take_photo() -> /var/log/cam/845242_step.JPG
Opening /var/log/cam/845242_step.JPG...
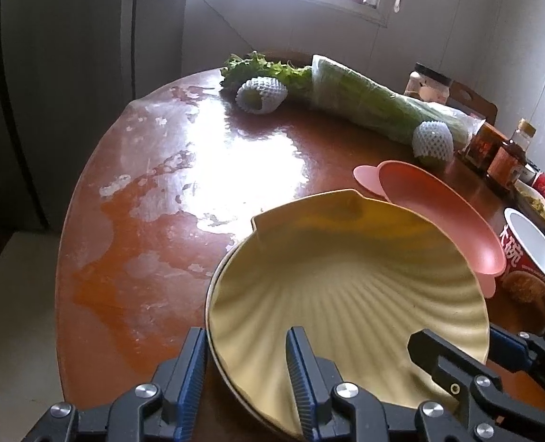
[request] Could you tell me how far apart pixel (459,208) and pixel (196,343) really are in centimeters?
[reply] 29.5 cm
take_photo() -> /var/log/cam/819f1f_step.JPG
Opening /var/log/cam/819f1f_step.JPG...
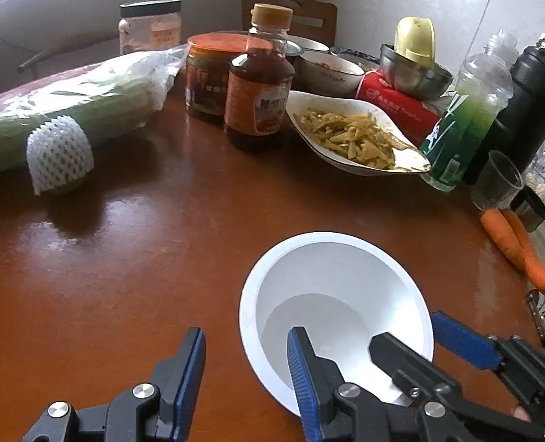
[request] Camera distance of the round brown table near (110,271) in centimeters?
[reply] 17.9 cm
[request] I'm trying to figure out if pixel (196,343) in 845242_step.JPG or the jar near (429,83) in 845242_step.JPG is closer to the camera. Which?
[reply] Pixel (196,343) in 845242_step.JPG
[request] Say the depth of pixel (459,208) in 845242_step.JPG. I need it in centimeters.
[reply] 27.0 cm
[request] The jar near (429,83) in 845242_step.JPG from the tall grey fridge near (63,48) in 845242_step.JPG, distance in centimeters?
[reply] 92.1 cm
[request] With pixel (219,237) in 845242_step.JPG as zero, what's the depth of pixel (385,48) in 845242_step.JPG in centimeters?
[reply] 96.0 cm
